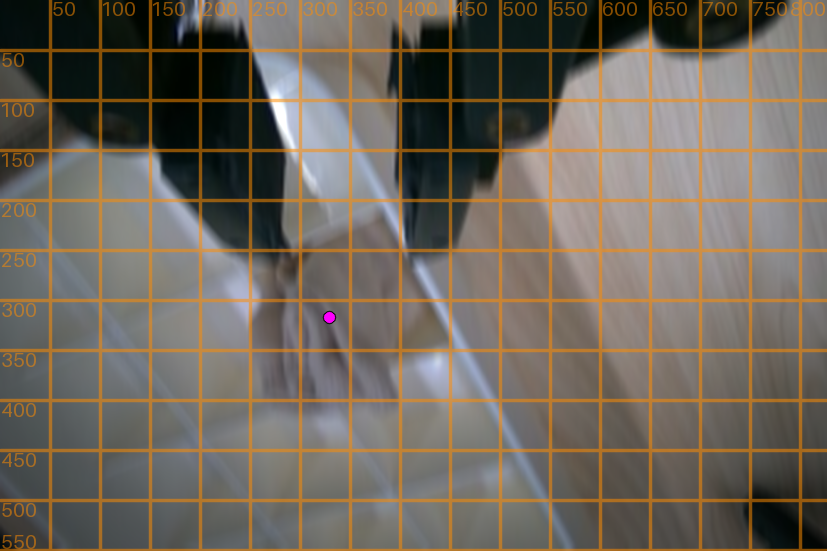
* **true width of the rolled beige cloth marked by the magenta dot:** 6 centimetres
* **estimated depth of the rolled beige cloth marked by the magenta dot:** 16 centimetres
